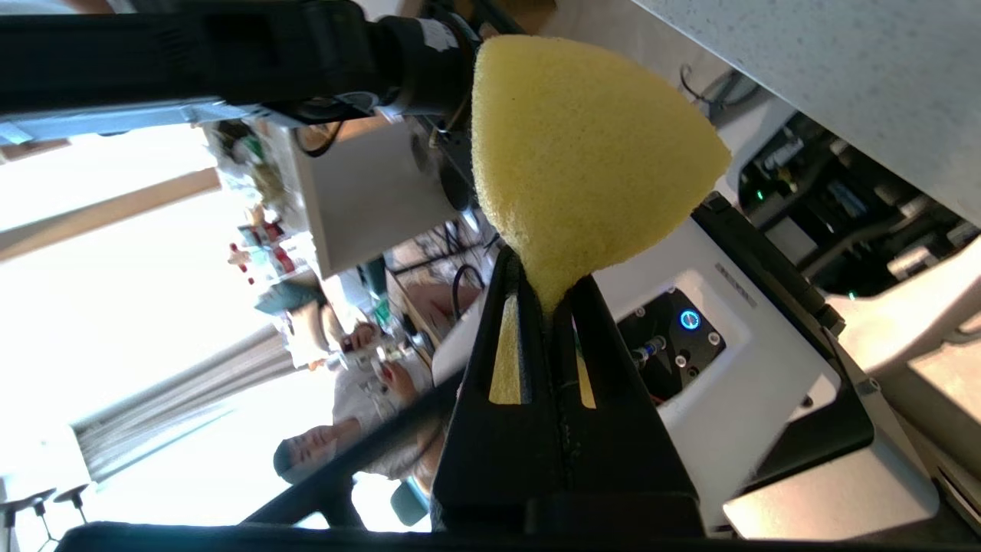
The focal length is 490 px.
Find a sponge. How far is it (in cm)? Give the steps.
Position in the image: (601, 154)
Edge pixels: (506, 36), (647, 247)
Size in the image = √((647 - 506)² + (247 - 36)²) = 254 px
Physical size ≈ 6.2 cm
Depth = focal length × physical size / size in the image = 490 × 6.2 / 254 = 12.0 cm
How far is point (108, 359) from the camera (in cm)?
317.9
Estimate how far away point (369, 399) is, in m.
1.902
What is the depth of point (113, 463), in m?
3.096
